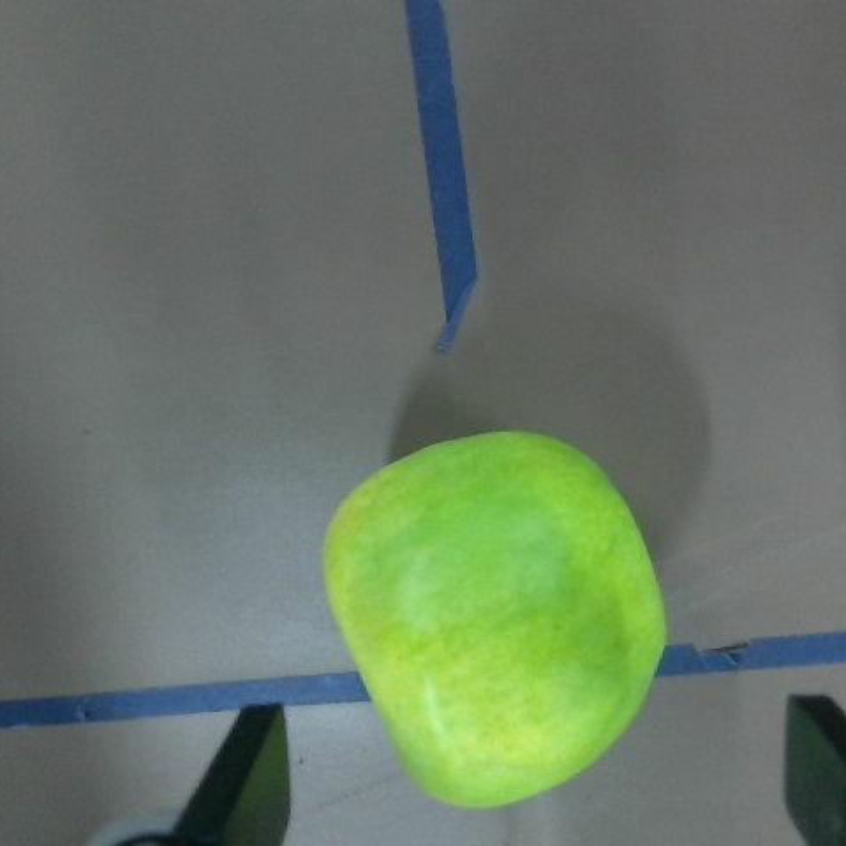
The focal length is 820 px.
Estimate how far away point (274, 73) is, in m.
0.21
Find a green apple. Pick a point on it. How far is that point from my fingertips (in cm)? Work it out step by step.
Where the fingertips would meet: pixel (531, 718), depth ≈ 16.0 cm
Green apple: pixel (492, 586), depth ≈ 17.0 cm
Forward = object depth - fingertip depth = 17.0 - 16.0 = 1.0 cm
Right of the fingertips ≈ -0.7 cm
Down from the fingertips ≈ -2.4 cm
Total distance = √(forward² + right² + down²) = √(1.0² + (-0.7)² + (-2.4)²) = 2.7 cm
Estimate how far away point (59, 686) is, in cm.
26.0
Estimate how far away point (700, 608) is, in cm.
23.6
